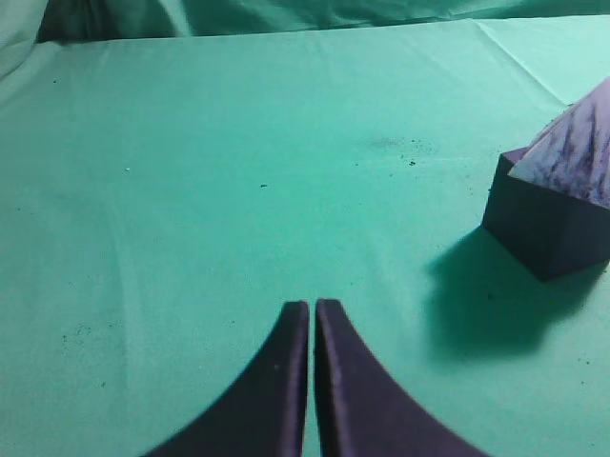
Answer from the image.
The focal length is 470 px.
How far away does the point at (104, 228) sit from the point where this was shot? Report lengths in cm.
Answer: 33.2 centimeters.
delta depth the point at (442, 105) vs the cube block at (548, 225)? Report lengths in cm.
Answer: 19.6 centimeters.
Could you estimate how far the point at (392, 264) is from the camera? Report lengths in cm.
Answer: 30.3 centimeters.
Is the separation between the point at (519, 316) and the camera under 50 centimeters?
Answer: Yes.
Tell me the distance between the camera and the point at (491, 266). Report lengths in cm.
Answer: 30.0 centimeters.
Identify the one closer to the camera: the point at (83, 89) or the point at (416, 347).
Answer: The point at (416, 347).
